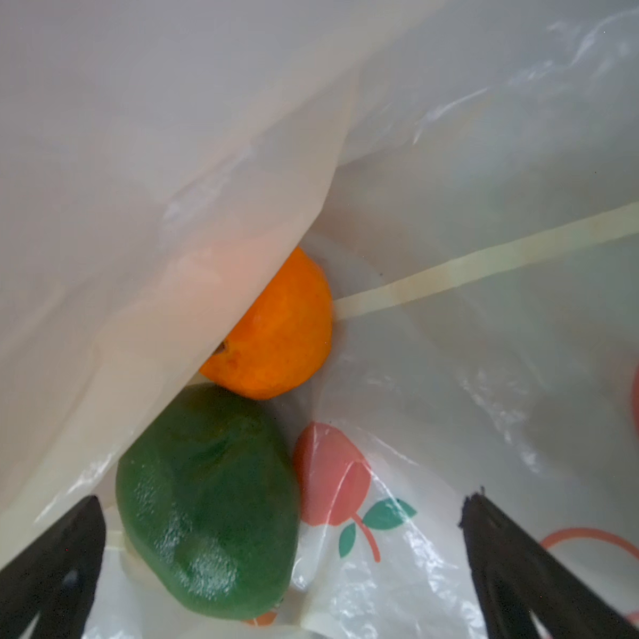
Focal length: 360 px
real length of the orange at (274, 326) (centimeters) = 5.4
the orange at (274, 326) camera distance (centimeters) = 13.0
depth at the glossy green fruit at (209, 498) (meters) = 0.137
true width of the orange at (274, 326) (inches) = 1.4
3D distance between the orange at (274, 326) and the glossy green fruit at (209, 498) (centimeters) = 6.7
